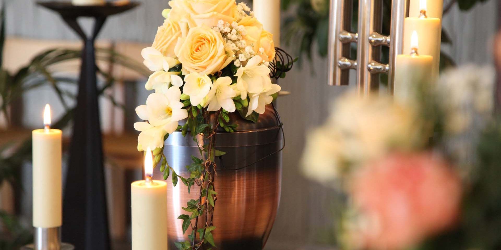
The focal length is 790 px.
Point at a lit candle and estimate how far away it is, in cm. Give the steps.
Position in the image: (47, 175)
Edges: (47, 105), (47, 227)
Size in the image = 227 - 105 = 122 px
True size ≈ 17.9 cm
Distance = focal length * true size / size in the image = 790 * 17.9 / 122 = 115.9 cm
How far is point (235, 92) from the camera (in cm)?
105.5
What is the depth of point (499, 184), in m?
0.55
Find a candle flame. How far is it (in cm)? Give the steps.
Position in the image: (148, 164)
Edges: (148, 147), (148, 180)
Size in the image = 180 - 147 = 33 px
True size ≈ 4.2 cm
Distance = focal length * true size / size in the image = 790 * 4.2 / 33 = 100.5 cm
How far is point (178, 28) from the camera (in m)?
1.10
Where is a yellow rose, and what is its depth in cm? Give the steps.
Position in the image: (203, 51)
Edges: (176, 45), (232, 58)
Size in the image = sqrt((232 - 176)^2 + (58 - 45)^2) = 57 px
True size ≈ 7.8 cm
Distance = focal length * true size / size in the image = 790 * 7.8 / 57 = 108.1 cm
